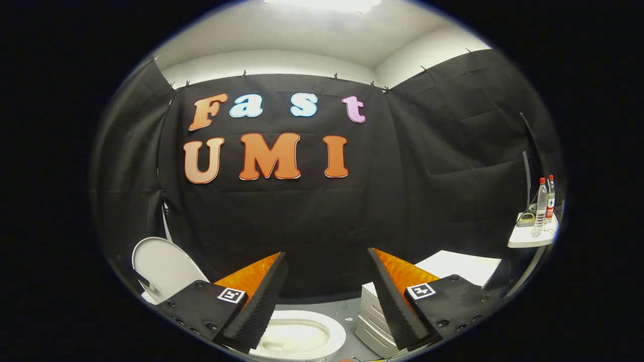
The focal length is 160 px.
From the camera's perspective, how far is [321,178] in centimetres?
107.5

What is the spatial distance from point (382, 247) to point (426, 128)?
1.139m

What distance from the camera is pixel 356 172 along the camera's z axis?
115.7cm

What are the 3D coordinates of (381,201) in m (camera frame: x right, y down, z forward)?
(0.406, 0.122, 1.181)

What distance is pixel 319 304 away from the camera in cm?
105.5

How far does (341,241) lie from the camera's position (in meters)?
1.094

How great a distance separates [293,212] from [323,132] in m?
0.664

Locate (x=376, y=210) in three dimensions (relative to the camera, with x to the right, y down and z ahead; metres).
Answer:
(0.363, 0.197, 1.166)

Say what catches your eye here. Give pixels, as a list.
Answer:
- white toilet bowl (302,337)
- white toilet lid (163,266)
- small white shelf (528,239)

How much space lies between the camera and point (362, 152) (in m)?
1.189

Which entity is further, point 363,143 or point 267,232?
point 363,143

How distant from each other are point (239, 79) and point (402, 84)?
1533mm

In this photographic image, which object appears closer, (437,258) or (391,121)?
(437,258)

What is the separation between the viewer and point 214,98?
881 mm

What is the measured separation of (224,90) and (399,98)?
5.237ft

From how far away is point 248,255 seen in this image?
0.956 metres

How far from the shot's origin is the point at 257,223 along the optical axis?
0.963m

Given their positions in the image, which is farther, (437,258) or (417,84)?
(417,84)
